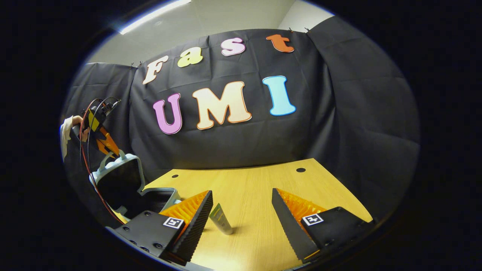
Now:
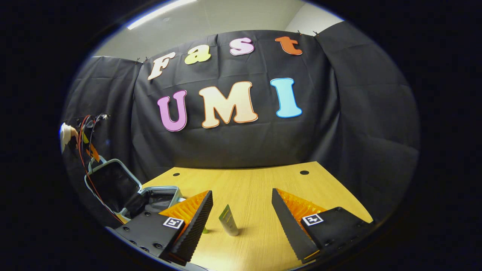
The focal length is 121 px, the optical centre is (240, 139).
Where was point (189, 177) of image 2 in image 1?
[187, 178]
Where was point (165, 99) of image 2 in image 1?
[160, 103]
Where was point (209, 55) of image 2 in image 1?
[201, 57]
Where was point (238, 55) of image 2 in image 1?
[229, 55]
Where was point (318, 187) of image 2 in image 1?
[315, 184]
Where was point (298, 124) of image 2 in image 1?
[292, 121]
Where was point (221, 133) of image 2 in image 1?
[216, 134]
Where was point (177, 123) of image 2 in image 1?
[173, 125]
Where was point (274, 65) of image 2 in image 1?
[266, 64]
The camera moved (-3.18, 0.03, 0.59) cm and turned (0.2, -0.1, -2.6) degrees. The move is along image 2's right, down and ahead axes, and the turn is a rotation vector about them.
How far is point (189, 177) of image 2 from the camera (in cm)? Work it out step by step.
Match in image 1: (187, 178)
Lens distortion: too large to triangulate
Depth by eye ≈ 70.1 cm
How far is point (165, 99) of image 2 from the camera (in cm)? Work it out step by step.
Match in image 1: (160, 103)
Lens distortion: too large to triangulate
Depth by eye ≈ 77.2 cm
